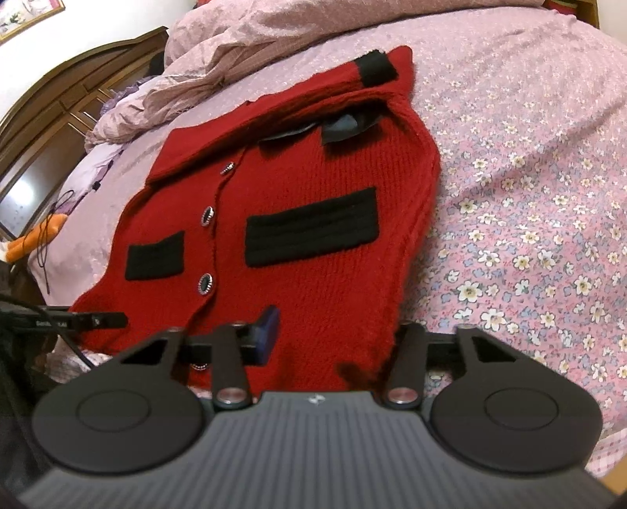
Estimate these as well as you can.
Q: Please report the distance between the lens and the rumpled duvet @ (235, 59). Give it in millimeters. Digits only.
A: 676
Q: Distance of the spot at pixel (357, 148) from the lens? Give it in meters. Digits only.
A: 0.243
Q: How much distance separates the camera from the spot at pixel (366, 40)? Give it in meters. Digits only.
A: 0.524
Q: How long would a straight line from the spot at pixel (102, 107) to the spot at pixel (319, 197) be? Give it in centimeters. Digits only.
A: 167.6
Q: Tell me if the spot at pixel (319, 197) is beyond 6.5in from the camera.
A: yes
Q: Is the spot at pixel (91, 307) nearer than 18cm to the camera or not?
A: no
